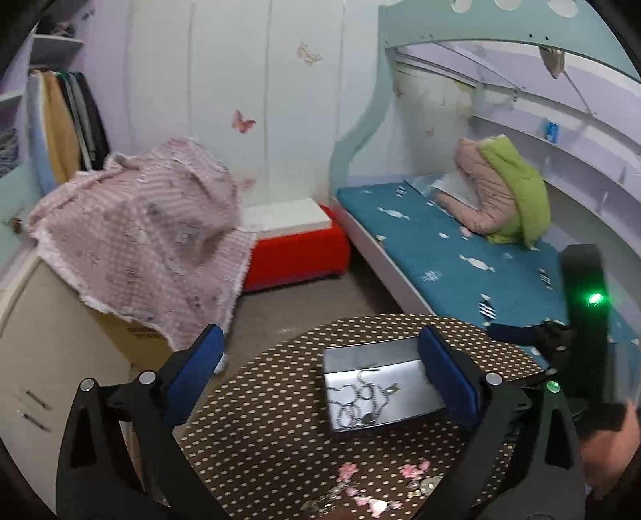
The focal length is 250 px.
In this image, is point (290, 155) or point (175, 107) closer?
point (175, 107)

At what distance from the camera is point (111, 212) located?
17.73 inches

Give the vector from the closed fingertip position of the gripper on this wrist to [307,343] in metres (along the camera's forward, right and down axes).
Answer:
(0.198, -0.018, 0.084)

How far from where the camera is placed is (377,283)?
1.44 meters

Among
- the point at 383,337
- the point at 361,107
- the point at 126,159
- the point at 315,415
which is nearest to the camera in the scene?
the point at 315,415

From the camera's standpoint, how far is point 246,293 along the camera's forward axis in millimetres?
1339

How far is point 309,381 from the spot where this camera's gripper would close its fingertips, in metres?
0.19

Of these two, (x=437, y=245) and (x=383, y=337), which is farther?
(x=437, y=245)

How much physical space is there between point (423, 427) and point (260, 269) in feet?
3.58

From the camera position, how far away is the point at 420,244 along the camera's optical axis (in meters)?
1.03

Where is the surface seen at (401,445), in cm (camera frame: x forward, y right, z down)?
(20.7, 9.1, 21.3)

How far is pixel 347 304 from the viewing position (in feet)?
4.32

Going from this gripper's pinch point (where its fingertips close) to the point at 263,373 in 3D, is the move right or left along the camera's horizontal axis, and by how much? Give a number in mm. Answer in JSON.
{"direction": "left", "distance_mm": 73}

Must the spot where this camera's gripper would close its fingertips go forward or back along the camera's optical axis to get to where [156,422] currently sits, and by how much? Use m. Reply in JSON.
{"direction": "back", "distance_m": 0.084}

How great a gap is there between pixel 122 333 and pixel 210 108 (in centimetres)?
111.6

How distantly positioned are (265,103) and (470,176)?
3.859 ft

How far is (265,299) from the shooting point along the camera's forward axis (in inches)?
51.89

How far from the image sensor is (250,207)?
1.36 m

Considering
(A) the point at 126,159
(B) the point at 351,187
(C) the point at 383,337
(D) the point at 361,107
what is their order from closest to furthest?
(C) the point at 383,337
(A) the point at 126,159
(D) the point at 361,107
(B) the point at 351,187

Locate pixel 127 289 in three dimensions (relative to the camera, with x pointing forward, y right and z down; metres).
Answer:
(0.571, -0.584, 0.095)

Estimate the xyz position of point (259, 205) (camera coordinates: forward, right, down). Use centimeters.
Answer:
(139.8, -36.0, -31.1)

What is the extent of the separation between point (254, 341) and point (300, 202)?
814 millimetres

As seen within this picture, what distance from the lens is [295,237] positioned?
119.9 cm

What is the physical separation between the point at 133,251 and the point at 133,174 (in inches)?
10.92

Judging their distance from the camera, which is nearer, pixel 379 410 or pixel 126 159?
pixel 379 410

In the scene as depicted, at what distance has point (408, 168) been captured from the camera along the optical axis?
5.103 feet

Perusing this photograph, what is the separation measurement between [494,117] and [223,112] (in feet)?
5.91
